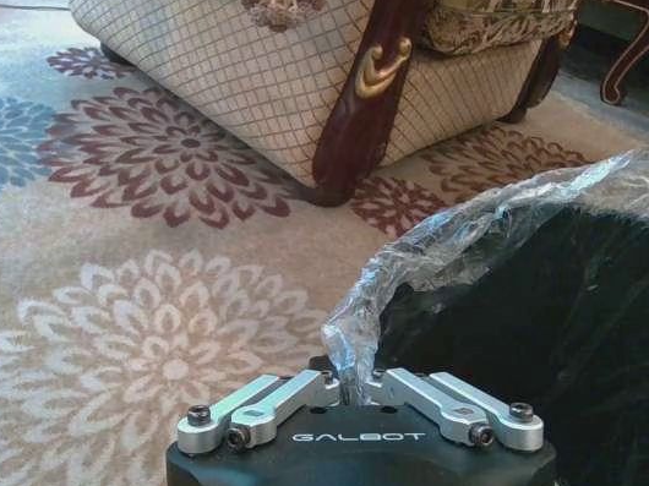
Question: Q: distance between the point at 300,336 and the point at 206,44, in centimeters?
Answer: 59.4 centimeters.

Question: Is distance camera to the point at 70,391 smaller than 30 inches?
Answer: Yes.

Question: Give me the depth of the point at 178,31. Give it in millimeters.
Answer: 961 millimeters.

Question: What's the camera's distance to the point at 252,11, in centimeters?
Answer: 57.7 centimeters.

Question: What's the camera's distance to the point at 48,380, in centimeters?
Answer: 55.1 centimeters.

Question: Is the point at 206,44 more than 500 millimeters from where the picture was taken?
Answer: Yes.

